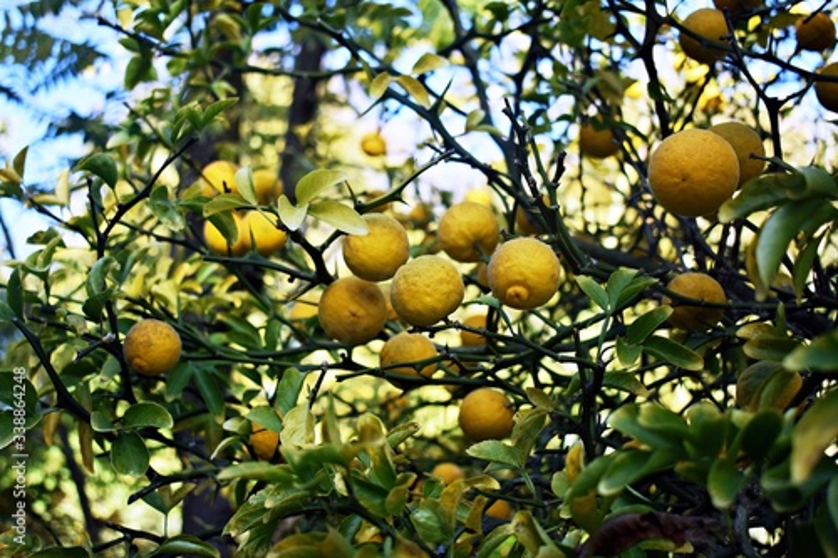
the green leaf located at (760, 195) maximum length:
3.9 cm
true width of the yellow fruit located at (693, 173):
4.4 cm
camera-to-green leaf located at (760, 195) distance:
62.8 cm
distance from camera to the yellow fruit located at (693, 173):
74.0 cm
